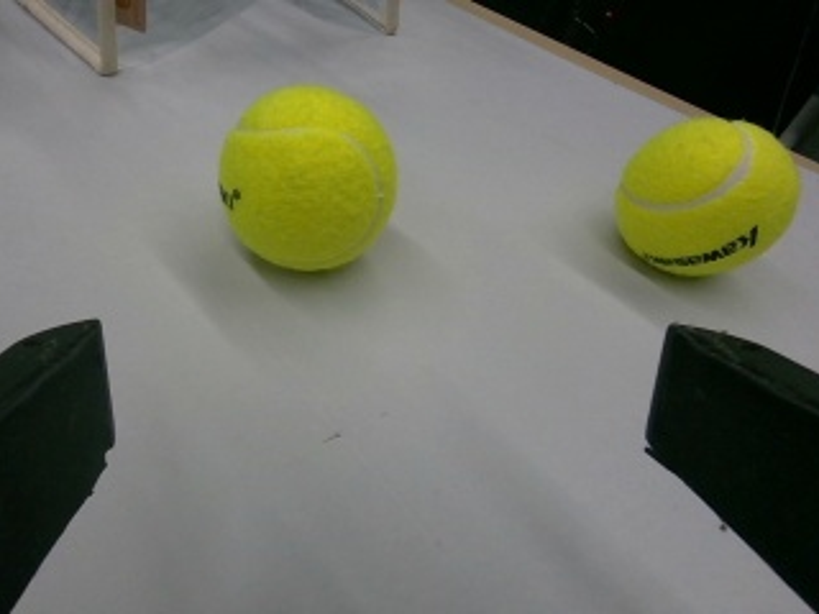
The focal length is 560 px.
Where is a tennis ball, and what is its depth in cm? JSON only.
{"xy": [308, 162], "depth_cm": 17.7}
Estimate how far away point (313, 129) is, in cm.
17.9
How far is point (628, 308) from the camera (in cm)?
23.8
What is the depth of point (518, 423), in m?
0.187
